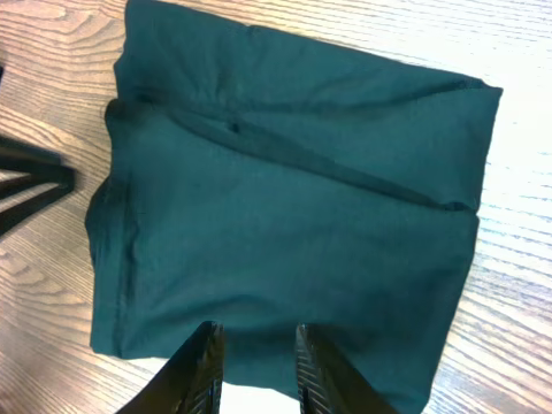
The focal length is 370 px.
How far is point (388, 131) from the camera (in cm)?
26.4
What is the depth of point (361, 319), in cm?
26.5
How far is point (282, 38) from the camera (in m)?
0.294
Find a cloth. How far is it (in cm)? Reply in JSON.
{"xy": [288, 196], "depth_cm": 29.5}
